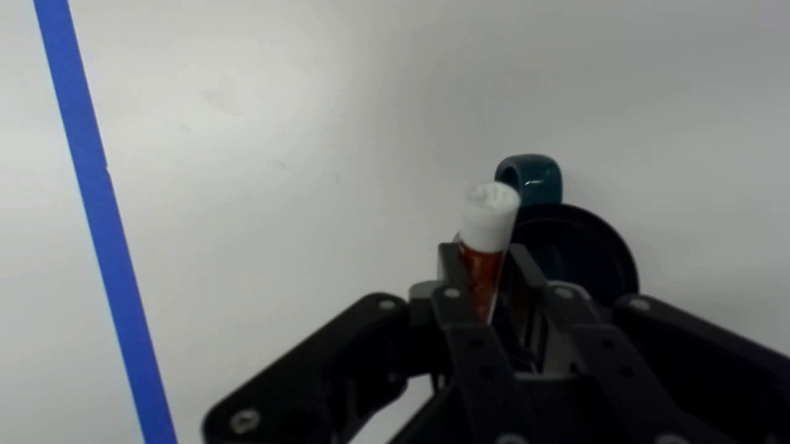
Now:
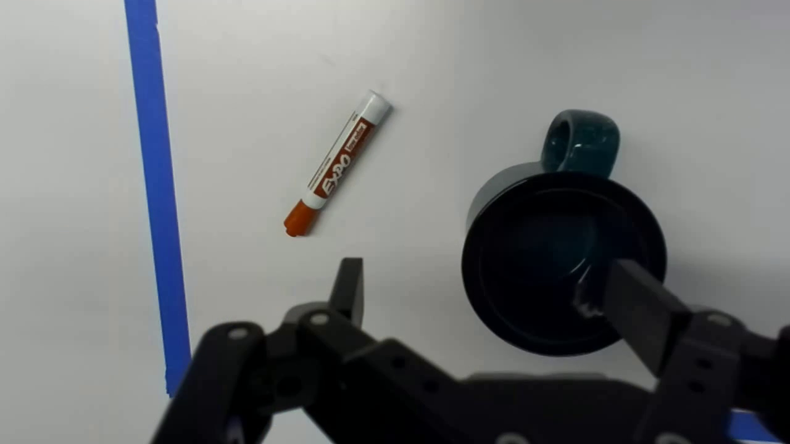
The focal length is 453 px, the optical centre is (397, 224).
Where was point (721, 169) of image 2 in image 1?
[645, 180]
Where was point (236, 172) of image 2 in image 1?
[209, 290]
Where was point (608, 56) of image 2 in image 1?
[524, 109]
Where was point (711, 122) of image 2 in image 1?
[624, 143]
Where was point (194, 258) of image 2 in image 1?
[178, 392]
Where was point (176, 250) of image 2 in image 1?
[156, 389]
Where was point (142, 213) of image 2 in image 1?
[113, 358]
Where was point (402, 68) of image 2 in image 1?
[351, 156]
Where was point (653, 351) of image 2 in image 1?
on the gripper
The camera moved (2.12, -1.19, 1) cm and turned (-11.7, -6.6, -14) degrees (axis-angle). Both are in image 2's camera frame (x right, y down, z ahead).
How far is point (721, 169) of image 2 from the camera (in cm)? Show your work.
In image 1: (645, 180)
Lens distortion: small
Corrected for the turn = (645, 180) rotated by (11.7, 6.6, 14) degrees = (742, 153)
Disparity in x = 742 - 721 = 21 px
Pixels from centre = 742 - 397 = 345 px
Depth = (focal length × move right - pixels from centre × move ahead) / disparity = (453 × 2.12 - 345 × 1) / 21 = (960.36 - 345) / 21 = 615.36 / 21 = 29.3 cm
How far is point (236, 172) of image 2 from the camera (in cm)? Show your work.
In image 1: (209, 290)
Lens distortion: small
Corrected for the turn = (209, 290) rotated by (11.7, 6.6, 14) degrees = (268, 158)
Disparity in x = 268 - 236 = 32 px
Pixels from centre = 268 - 397 = -129 px
Depth = (focal length × move right - pixels from centre × move ahead) / disparity = (453 × 2.12 - (-129) × 1) / 32 = (960.36 - (-129)) / 32 = 1089.36 / 32 = 34.0 cm
